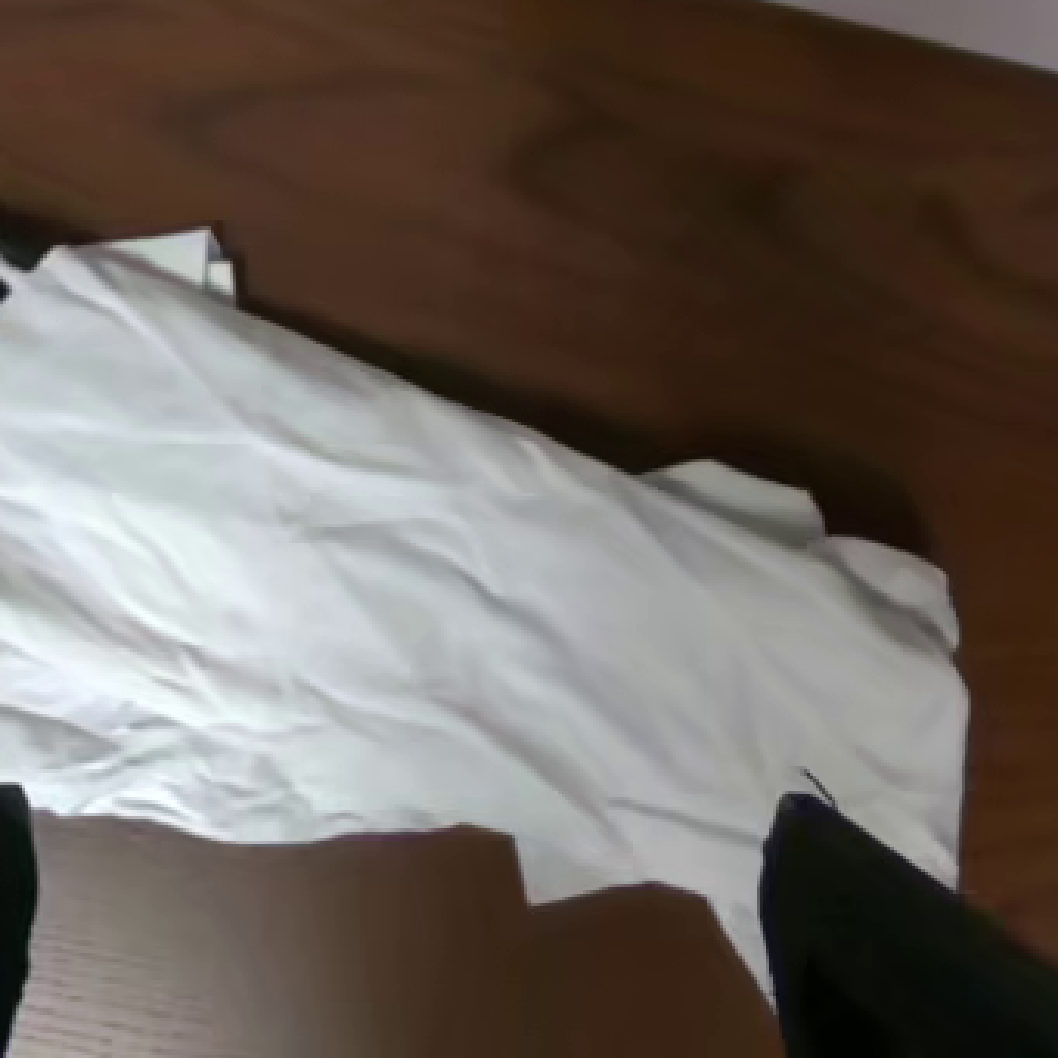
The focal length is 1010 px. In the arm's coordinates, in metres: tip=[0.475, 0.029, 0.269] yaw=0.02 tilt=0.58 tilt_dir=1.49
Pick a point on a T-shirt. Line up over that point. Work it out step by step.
T-shirt: at (259, 569)
Going straight down, the gripper lands at: (355, 708)
Gap right in the picture ≈ -0.034 m
Gap up in the picture ≈ 0.049 m
Picture right, in the arm's axes = (cos(yaw), sin(yaw)) = (cos(0.02), sin(0.02)) = (1.000, 0.020)
Picture up, in the arm's axes = (-sin(yaw), cos(yaw)) = (-0.020, 1.000)
Move = gap right × picture right + gap up × picture up = -0.034 × (1.000, 0.020) + 0.049 × (-0.020, 1.000) = (-0.035, 0.048) m
Goal = tip + move = (0.475, 0.029) + (-0.035, 0.048) = (0.440, 0.077) m
Length of the move = √((-0.035)² + 0.048²) = 0.059 m
Lined up before moving (within 0.02 m)? 0.059 ≥ 0.02, so no
